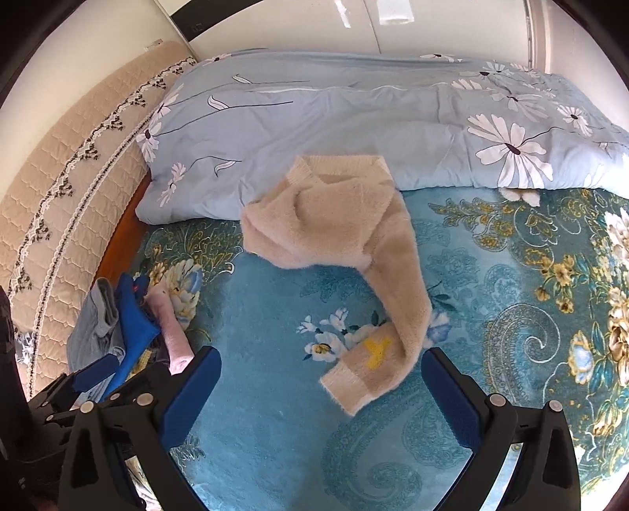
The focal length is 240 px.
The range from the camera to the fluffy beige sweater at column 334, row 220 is 32.9 centimeters.
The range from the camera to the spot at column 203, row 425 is 37.0 centimeters.
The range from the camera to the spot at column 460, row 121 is 38.8 centimeters.
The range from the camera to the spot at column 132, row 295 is 36.2 centimeters.
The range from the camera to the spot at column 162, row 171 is 67.7 centimeters.
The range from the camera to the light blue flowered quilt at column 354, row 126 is 49.4 centimeters.
